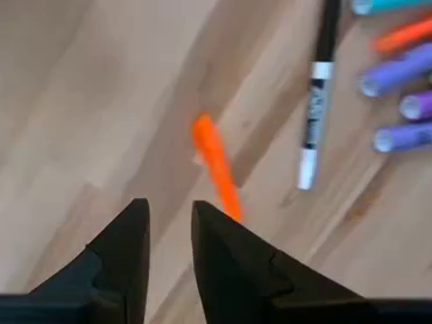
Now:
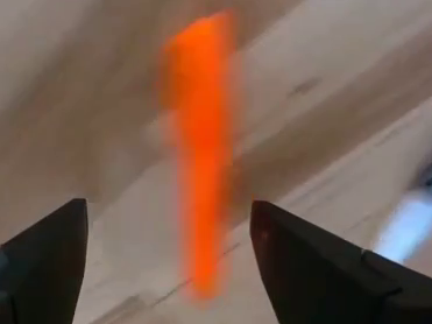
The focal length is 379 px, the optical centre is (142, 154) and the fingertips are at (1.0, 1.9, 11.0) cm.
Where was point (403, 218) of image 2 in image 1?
[306, 161]
